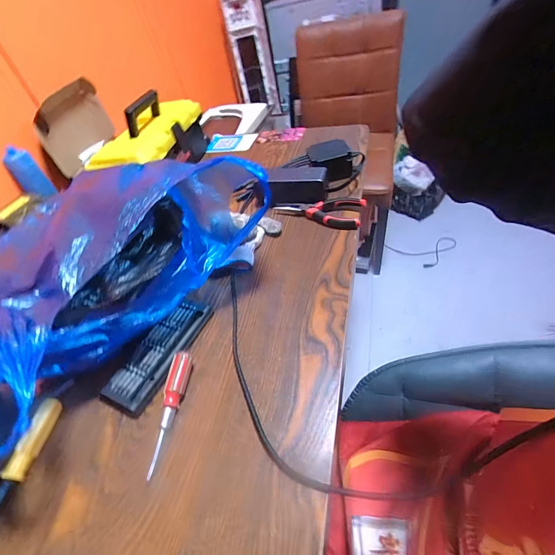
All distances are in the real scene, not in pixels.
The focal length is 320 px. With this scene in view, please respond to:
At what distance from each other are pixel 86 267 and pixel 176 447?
0.739ft

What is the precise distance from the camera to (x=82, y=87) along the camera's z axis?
76.4 cm

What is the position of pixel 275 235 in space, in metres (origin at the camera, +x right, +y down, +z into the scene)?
(-0.004, -0.069, 0.534)

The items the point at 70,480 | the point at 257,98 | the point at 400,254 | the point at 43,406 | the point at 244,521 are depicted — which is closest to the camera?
the point at 244,521

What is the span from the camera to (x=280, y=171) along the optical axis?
0.56 metres

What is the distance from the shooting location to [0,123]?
0.69 m

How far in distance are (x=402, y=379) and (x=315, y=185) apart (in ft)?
1.17

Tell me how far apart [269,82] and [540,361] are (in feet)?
4.85

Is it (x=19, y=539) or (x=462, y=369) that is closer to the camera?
(x=19, y=539)

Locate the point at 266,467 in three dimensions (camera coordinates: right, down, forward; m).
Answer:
(-0.010, 0.182, 0.307)

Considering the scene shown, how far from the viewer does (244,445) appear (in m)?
0.32

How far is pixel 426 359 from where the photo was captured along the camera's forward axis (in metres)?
0.52

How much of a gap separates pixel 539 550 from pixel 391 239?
1285mm

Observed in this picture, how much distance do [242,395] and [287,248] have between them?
0.24 meters

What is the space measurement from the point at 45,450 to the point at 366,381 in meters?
0.46

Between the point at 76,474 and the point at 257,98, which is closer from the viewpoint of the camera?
the point at 76,474

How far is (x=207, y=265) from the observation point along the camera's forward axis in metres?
0.47

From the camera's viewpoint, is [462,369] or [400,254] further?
[400,254]

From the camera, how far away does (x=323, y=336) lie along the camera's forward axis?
396 millimetres

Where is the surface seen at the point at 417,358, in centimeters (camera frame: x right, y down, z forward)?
(23.0, 13.3, 52.7)

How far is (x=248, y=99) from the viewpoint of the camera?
1591mm

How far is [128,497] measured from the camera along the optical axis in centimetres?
30.9

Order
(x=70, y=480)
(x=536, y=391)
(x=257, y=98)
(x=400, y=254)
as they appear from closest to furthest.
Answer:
(x=70, y=480) → (x=536, y=391) → (x=400, y=254) → (x=257, y=98)
